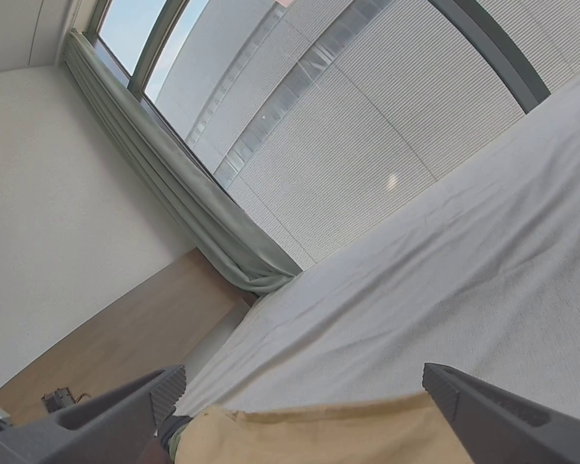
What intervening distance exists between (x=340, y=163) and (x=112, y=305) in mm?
1191

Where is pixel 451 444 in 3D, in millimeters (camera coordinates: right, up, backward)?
(126, -169, -142)

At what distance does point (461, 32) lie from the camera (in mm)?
699

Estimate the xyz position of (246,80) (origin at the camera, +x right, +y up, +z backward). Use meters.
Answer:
(-0.219, 0.737, -1.145)

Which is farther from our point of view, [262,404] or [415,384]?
[262,404]

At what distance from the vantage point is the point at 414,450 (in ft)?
0.528

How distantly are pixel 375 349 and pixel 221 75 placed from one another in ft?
4.514

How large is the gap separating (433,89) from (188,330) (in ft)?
4.852

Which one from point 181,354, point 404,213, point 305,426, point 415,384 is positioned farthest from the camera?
point 181,354

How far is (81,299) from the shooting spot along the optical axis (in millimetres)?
931

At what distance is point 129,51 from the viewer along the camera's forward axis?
144.4 centimetres

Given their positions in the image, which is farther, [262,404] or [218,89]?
[218,89]

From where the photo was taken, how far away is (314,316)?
637mm

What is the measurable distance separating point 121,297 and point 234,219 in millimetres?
663

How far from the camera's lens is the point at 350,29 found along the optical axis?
875 millimetres

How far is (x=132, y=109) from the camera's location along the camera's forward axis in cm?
130.2

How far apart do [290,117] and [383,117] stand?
420 mm

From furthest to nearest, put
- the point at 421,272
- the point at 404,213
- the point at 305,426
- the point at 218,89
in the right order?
1. the point at 218,89
2. the point at 404,213
3. the point at 421,272
4. the point at 305,426

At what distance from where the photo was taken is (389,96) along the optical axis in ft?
3.024

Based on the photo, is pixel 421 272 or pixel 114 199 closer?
pixel 421 272

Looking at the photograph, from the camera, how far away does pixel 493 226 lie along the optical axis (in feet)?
1.131

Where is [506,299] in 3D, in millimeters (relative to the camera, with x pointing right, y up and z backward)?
(237, -73, -221)

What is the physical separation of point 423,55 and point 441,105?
20.9 cm
